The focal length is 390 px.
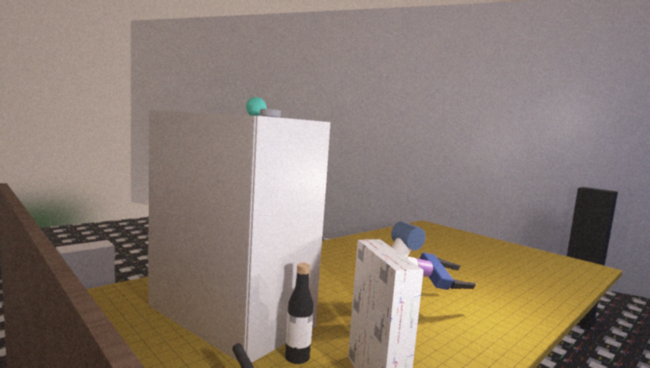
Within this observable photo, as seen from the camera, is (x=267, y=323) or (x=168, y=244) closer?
(x=267, y=323)

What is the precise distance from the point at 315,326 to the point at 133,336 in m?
0.466

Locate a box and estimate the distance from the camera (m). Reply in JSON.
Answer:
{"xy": [384, 307], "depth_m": 0.769}

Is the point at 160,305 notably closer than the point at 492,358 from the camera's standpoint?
No

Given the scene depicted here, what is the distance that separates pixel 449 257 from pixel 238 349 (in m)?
1.218

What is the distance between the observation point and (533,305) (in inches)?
52.46

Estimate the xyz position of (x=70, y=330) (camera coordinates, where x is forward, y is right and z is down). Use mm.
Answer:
(439, -285, 165)

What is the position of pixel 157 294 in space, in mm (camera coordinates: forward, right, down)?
(1107, -474, 311)

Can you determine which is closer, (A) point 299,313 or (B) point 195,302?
(A) point 299,313

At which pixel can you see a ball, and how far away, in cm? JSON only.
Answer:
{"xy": [254, 106], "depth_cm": 106.1}

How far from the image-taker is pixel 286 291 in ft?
3.179

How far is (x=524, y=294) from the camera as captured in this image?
142.8 centimetres

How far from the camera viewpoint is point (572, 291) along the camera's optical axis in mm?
1483

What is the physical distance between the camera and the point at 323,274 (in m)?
1.475

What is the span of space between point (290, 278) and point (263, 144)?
1.152 feet

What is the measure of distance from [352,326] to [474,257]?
42.66 inches

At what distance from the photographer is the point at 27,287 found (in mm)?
697

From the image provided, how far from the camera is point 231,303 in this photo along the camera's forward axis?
90.7cm

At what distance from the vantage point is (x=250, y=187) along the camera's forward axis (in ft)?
2.749

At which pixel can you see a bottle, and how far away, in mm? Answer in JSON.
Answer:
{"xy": [300, 318], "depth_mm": 895}
